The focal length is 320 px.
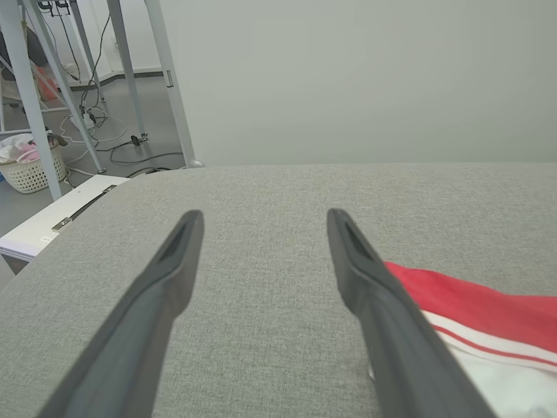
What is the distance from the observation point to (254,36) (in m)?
0.567

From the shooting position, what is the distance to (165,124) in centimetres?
176.3

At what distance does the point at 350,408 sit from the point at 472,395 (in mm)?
158

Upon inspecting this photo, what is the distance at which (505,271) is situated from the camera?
26.0 centimetres

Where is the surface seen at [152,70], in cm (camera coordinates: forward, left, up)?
(272.2, 114.1, 126.6)

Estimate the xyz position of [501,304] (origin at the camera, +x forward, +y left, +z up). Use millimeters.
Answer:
(226, -153, -66)

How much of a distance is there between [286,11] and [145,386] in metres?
0.609

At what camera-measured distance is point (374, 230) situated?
30.9cm

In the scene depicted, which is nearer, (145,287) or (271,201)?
(145,287)

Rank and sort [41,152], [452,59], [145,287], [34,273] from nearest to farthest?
[145,287]
[34,273]
[452,59]
[41,152]

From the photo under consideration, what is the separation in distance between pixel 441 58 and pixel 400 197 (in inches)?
13.35

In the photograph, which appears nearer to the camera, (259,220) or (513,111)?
(259,220)

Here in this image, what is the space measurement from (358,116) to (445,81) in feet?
0.508

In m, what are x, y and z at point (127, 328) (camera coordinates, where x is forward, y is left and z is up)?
(0.063, 0.031, -0.025)

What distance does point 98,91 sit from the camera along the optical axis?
2.318 meters

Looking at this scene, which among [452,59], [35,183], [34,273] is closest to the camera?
[34,273]

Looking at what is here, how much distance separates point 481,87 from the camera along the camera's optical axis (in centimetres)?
55.9

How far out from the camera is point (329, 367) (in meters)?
0.210

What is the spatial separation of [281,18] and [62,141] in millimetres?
1239

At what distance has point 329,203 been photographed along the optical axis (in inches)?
13.99

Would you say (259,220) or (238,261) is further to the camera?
(259,220)

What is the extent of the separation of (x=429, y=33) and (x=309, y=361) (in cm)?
55.0

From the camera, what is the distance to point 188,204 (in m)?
0.382
